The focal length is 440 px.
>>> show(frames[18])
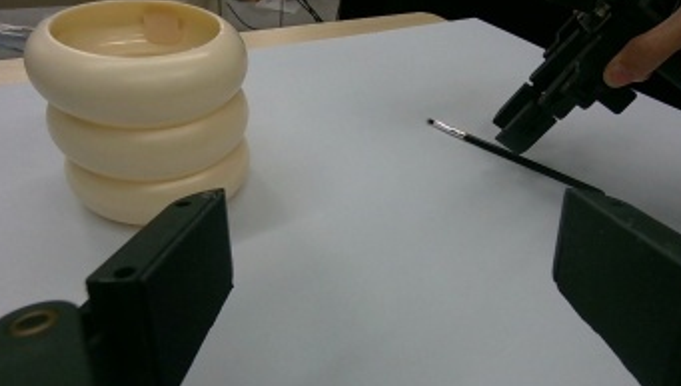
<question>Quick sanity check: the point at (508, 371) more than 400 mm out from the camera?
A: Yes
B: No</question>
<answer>B</answer>
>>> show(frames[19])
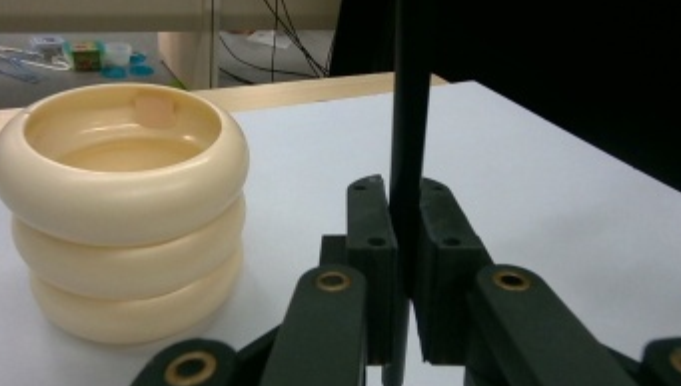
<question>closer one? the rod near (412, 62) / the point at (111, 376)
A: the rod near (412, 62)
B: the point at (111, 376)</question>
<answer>A</answer>
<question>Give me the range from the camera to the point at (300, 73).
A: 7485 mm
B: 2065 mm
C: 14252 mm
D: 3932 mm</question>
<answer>B</answer>
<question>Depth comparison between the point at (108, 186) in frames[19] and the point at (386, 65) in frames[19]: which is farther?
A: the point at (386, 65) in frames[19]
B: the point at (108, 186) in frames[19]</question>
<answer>A</answer>
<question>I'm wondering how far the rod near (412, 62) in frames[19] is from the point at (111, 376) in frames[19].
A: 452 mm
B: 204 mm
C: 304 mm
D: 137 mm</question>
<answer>B</answer>
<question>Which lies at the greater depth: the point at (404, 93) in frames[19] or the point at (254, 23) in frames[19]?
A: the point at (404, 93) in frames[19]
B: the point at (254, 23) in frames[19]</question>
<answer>B</answer>
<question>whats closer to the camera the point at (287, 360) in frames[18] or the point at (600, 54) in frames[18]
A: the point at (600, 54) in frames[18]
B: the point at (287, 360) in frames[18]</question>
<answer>B</answer>
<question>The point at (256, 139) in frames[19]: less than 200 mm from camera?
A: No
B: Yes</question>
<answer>A</answer>
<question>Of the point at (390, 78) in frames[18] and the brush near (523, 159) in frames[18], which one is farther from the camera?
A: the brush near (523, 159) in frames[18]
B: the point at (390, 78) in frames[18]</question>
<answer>B</answer>
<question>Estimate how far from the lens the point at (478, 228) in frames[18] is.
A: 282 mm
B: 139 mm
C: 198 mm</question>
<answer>A</answer>
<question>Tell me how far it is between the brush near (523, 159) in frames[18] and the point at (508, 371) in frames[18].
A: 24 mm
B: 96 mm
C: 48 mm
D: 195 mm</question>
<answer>D</answer>
